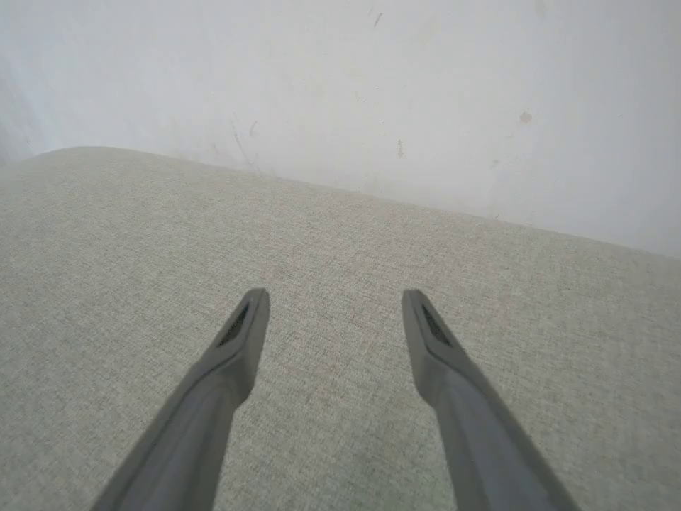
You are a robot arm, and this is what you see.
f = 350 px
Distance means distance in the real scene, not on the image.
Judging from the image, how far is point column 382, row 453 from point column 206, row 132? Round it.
0.56 m
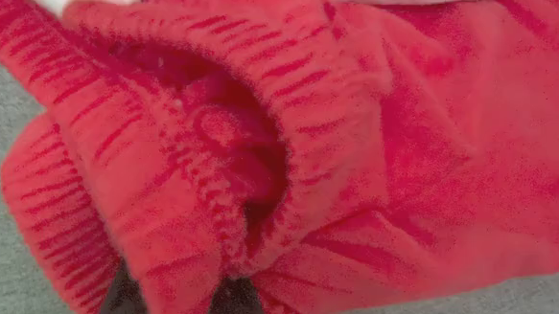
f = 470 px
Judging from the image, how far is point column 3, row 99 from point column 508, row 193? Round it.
0.16 m
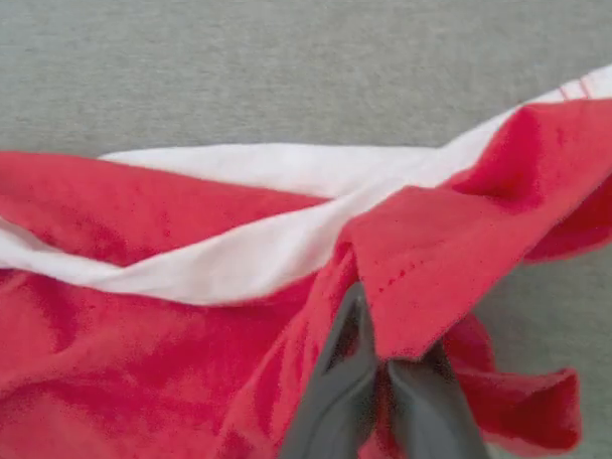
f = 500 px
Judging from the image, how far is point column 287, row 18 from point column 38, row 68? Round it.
0.13 m
